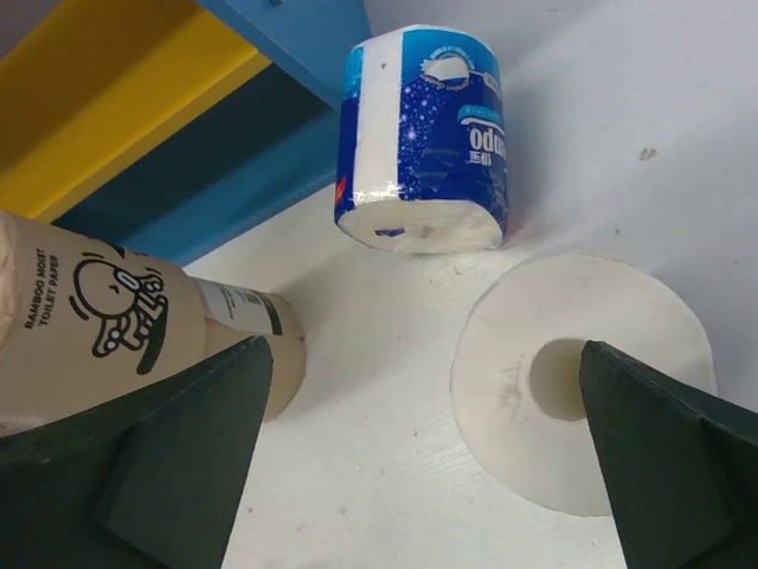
Do I correct left or right to get aligned with the crinkled tan-wrapped paper towel roll @ 74,319?
Confirmed: left.
Distance the end effector must still advance to draw even with the crinkled tan-wrapped paper towel roll @ 74,319 in inches?
It's 2.6 inches.
